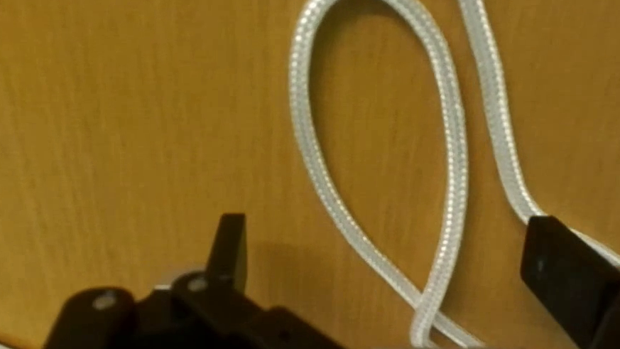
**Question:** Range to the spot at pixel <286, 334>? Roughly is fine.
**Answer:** 9 centimeters

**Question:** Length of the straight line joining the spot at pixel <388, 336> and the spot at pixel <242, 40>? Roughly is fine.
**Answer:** 12 centimeters

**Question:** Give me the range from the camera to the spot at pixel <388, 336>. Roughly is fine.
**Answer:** 20 centimeters

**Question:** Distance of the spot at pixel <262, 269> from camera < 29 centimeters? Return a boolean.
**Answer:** true

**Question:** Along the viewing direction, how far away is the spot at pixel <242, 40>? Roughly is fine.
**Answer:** 15 centimeters

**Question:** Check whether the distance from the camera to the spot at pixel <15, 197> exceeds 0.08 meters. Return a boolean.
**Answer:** true

